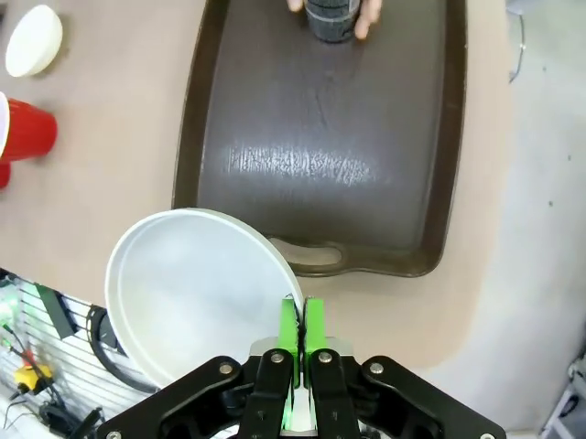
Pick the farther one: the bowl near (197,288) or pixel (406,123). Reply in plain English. Of the bowl near (197,288) and pixel (406,123), the more remote from the camera is pixel (406,123).
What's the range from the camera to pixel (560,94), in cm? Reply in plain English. In this image, the depth of pixel (560,94) is roughly 106.4 cm.
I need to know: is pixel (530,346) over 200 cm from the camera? no
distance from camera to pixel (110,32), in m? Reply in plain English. Pixel (110,32) has a depth from the camera of 0.340 m.
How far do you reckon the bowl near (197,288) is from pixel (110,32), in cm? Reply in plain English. The actual distance between the bowl near (197,288) and pixel (110,32) is close to 38.8 cm.
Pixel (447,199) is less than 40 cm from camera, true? yes
